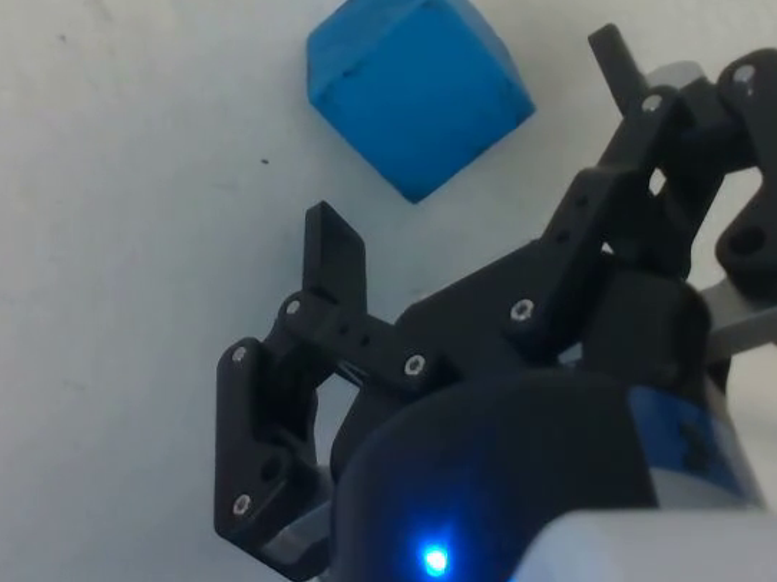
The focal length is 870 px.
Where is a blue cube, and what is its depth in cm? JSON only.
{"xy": [419, 68], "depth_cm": 24.9}
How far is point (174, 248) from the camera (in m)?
0.338
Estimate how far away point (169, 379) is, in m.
0.377
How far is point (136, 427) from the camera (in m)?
0.393
